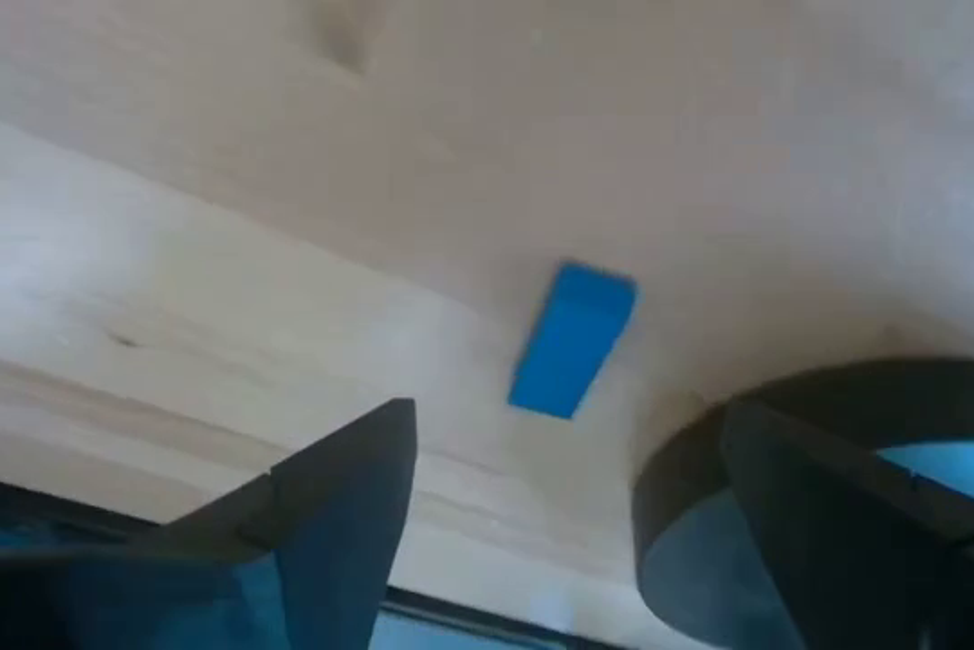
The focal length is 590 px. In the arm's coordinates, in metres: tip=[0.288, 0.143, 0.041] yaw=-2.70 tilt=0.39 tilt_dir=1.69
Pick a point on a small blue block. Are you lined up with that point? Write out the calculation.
Small blue block: pixel (570, 340)
Spot straight below the gripper: (596, 273)
Offset right in the image ≈ -0.005 m
Offset up in the image ≈ -0.021 m
Image right, in the arm's axes = (cos(yaw), sin(yaw)) = (cos(-2.70), sin(-2.70)) = (-0.904, -0.427)
Image up, in the arm's axes = (-sin(yaw), cos(yaw)) = (0.427, -0.904)
Move = offset right * image right + offset up * image up = -0.005 * (-0.904, -0.427) + (-0.021) * (0.427, -0.904) = (-0.004, 0.021) m
Target = tip + move = (0.288, 0.143) + (-0.004, 0.021) = (0.284, 0.164) m
Length of the move = sqrt((-0.004)^2 + 0.021^2) = 0.021 m
Lined up (within 0.02 m)? 0.021 >= 0.02, so no
